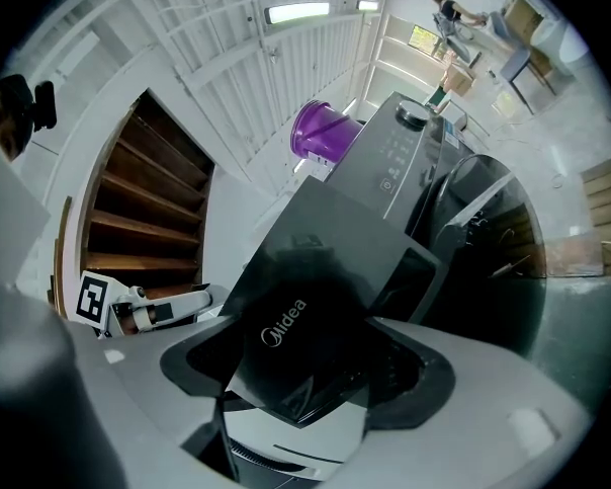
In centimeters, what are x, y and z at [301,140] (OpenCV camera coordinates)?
(-0.8, -25.6, 33.1)

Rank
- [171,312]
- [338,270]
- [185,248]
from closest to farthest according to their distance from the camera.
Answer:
[338,270] → [171,312] → [185,248]

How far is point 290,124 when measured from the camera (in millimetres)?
2608

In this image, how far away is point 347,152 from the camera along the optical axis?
199mm

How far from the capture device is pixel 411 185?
7.23 inches

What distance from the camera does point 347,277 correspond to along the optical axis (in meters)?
0.098

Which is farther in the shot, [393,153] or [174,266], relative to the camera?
[174,266]

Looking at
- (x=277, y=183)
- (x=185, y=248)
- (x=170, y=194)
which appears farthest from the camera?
(x=277, y=183)

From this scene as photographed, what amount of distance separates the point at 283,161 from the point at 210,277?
9.983ft

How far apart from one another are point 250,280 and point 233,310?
26mm

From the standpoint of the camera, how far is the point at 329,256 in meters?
0.098

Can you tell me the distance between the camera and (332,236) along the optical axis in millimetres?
99

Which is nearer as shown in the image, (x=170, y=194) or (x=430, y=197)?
(x=430, y=197)

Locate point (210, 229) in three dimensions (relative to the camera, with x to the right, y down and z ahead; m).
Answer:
(-1.083, -0.172, 1.580)

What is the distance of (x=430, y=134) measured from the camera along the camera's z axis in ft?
0.645

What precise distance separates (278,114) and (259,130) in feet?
1.661

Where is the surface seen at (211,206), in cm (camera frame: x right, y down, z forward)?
(-111.8, -45.8, 162.6)

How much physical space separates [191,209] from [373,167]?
191.8 cm

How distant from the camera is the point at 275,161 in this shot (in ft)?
10.050

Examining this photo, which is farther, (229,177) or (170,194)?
(229,177)

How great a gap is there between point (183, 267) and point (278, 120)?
274.9 centimetres

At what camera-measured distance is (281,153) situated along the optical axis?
3056 millimetres

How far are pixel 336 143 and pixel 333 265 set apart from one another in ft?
1.082
